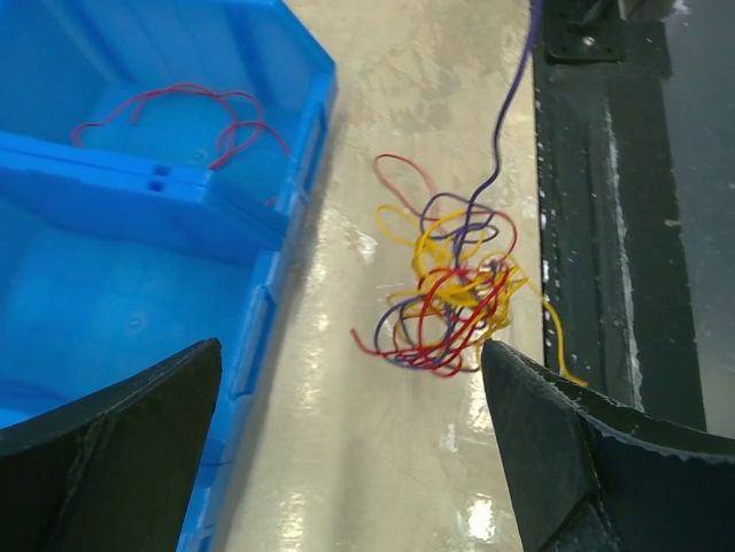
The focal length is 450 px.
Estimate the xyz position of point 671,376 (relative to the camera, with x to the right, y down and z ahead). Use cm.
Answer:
(21.6, 7.1, 32.3)

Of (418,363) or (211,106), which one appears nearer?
(418,363)

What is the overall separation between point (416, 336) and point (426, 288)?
0.129ft

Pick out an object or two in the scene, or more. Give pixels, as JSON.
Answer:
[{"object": "cables", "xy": [448, 301]}]

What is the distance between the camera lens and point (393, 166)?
0.389 metres

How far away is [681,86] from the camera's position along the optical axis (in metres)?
0.399

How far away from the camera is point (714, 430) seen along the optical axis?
312 millimetres

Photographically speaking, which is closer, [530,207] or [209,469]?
[209,469]

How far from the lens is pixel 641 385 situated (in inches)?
12.70

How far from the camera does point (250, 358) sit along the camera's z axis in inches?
11.80

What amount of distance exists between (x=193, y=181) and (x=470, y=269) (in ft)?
0.686

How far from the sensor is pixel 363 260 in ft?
1.193

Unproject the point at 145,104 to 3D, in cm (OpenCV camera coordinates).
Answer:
(-21.2, -16.2, 40.9)

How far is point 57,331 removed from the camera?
0.345 m

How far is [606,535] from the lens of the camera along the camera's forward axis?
7.4 cm

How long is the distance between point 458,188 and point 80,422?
0.341 m

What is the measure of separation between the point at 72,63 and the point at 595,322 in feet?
1.561

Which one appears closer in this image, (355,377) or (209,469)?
(209,469)
